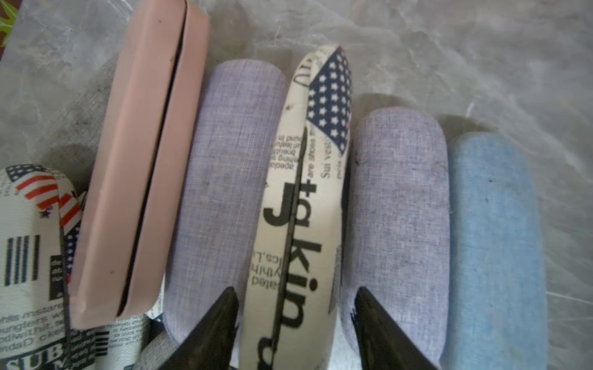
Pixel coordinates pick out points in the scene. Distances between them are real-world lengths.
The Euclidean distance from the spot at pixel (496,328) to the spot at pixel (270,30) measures 26 centimetres.
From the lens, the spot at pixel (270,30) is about 19 centimetres away.
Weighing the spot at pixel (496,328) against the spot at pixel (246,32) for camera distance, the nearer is the spot at pixel (496,328).
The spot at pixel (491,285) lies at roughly 12 centimetres from the camera.
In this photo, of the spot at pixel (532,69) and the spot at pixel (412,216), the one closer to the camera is the spot at pixel (412,216).
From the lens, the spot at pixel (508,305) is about 12 centimetres away.
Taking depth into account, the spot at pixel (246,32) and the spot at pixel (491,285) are 26 centimetres apart.
